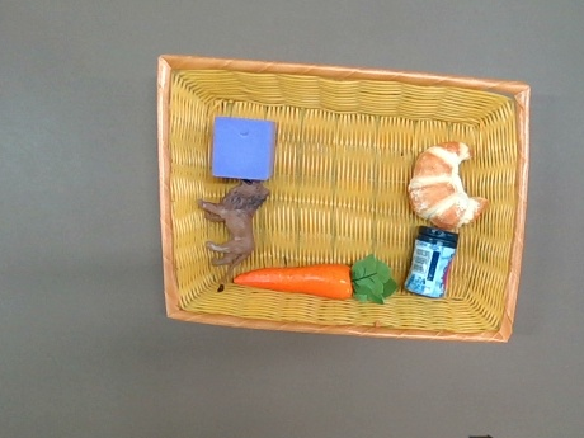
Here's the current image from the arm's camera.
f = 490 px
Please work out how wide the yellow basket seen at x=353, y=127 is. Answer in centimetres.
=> ~27.9 cm.
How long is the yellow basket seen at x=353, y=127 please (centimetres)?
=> ~39.3 cm.
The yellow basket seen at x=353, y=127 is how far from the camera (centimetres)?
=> ~57.0 cm.
